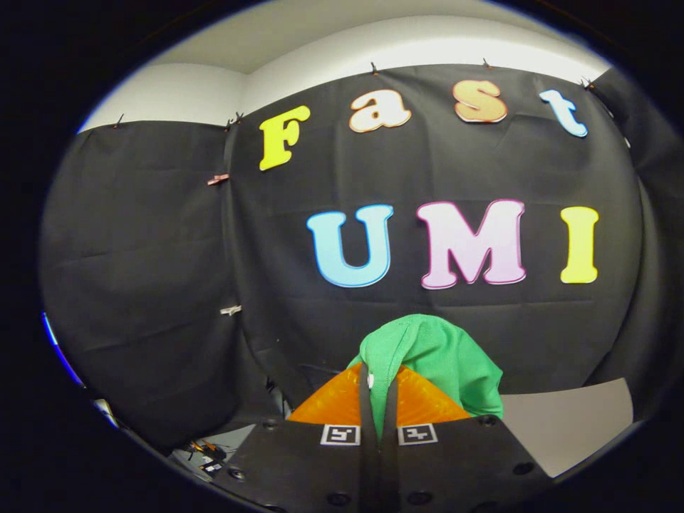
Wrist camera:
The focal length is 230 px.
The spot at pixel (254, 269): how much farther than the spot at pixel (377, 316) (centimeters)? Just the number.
21.8

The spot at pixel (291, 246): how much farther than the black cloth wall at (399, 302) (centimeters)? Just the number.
15.4

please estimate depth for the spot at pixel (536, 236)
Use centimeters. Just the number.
54.3

